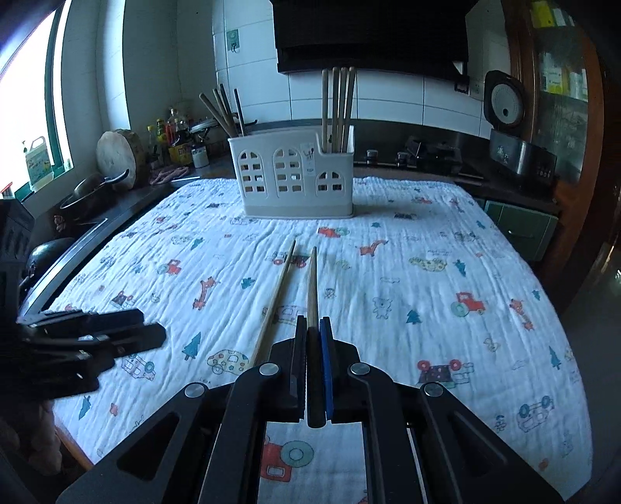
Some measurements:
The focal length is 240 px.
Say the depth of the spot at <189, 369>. ~18.0 cm
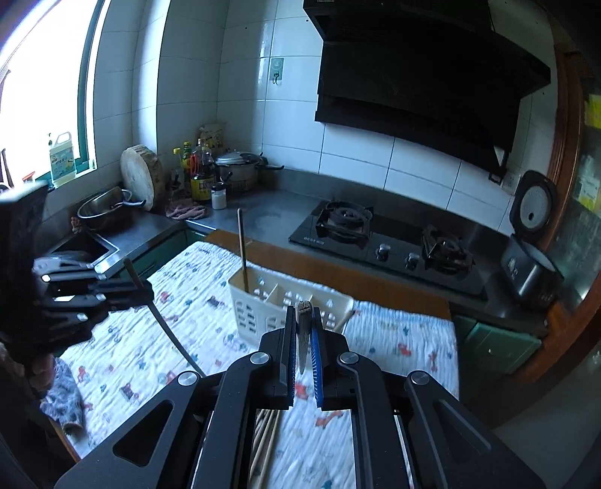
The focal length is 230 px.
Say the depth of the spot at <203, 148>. ~87.0 cm
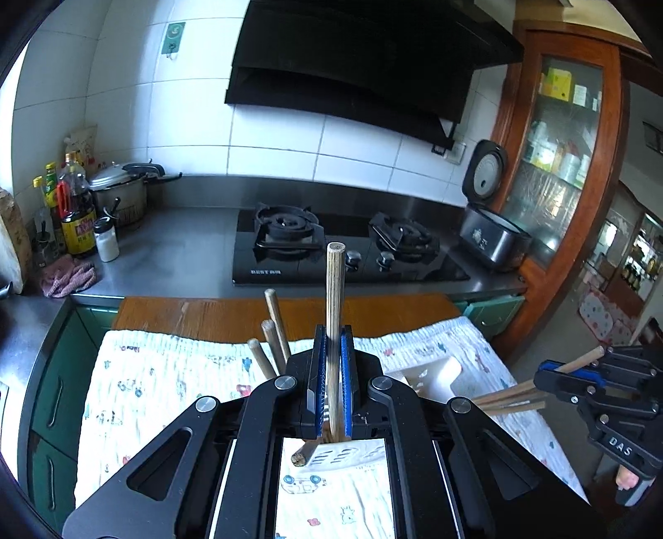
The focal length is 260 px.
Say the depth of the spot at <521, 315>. ~91.7 cm
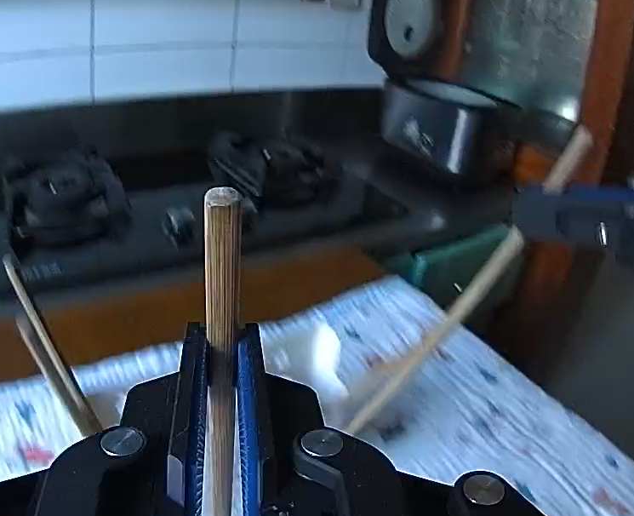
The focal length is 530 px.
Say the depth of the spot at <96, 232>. ~77.5 cm
